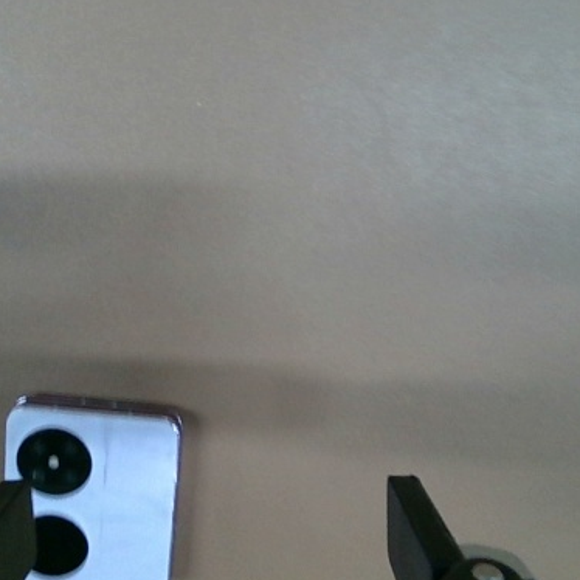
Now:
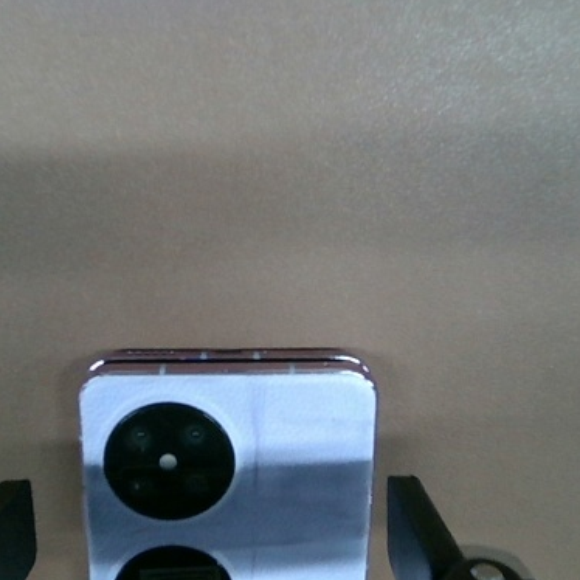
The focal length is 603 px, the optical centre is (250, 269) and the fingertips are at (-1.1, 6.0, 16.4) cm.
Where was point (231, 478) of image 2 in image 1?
[89, 475]
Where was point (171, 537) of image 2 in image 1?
[52, 508]
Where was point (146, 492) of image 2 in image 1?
[39, 479]
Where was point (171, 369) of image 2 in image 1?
[60, 410]
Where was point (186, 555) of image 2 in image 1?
[60, 523]
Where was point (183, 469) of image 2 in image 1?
[61, 467]
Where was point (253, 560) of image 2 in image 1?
[101, 528]
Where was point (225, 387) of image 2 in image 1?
[89, 423]
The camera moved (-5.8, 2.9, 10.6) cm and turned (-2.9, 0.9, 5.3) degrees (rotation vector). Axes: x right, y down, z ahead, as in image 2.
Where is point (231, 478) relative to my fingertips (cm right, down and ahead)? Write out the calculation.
In image 1: (89, 475)
Lens distortion: small
Without the rotation = (89, 475) rotated by (2.9, -0.9, -5.3) degrees = (100, 456)
Shift in x = 100 - 231 = -131 px
Pixels from centre = 100 - 250 = -150 px
Depth = (focal length * move right - pixels from centre * move ahead) / shift = (603 * (-5.8) - (-150) * 10.6) / (-131) = (-3497.4 - (-1590)) / (-131) = -1907.4 / (-131) = 14.6 cm
Right of the camera = (x - centre x) * depth / focal length = (231 - 250) * 14.6 / 603 = -0.5 cm
Down from the camera = (y - centre y) * depth / focal length = (478 - 269) * 14.6 / 603 = 5.1 cm
Offset = (right, down, depth) - fingertips = (-0.5, 5.1, 14.6) - (-1.1, 6.0, 16.4) = (0.6, -0.9, -1.8) cm
Would closing now pinch that exact spot? maybe
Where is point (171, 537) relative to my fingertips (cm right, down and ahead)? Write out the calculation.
In image 1: (52, 508)
Lens distortion: small
Without the rotation = (52, 508) rotated by (2.9, -0.9, -5.3) degrees = (67, 492)
Shift in x = 67 - 171 = -104 px
Pixels from centre = 67 - 250 = -183 px
Depth = (focal length * move right - pixels from centre * move ahead) / shift = (603 * (-5.8) - (-183) * 10.6) / (-104) = (-3497.4 - (-1939.8)) / (-104) = -1557.6 / (-104) = 15.0 cm
Right of the camera = (x - centre x) * depth / focal length = (171 - 250) * 15.0 / 603 = -2.0 cm
Down from the camera = (y - centre y) * depth / focal length = (537 - 269) * 15.0 / 603 = 6.7 cm
Offset = (right, down, depth) - fingertips = (-2.0, 6.7, 15.0) - (-1.1, 6.0, 16.4) = (-0.9, 0.7, -1.4) cm
Would closing now pinch that exact spot? yes
